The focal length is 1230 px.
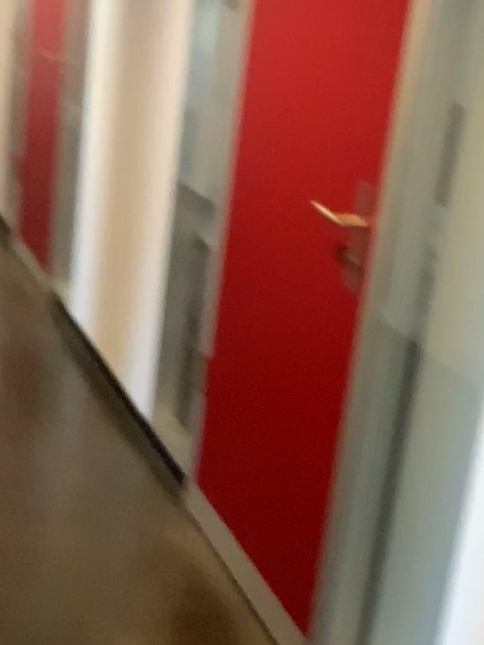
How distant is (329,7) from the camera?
8.62 feet

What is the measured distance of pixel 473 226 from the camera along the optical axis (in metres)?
2.35

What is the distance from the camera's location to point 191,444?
334cm

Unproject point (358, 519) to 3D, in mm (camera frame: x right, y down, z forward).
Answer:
(253, 431, 2664)

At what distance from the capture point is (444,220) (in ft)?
8.12

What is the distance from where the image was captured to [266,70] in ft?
9.41

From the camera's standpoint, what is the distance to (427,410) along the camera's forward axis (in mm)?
2498

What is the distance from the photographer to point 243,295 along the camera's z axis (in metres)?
2.92

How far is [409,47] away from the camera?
2.43 m

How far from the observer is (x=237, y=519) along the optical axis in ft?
10.1
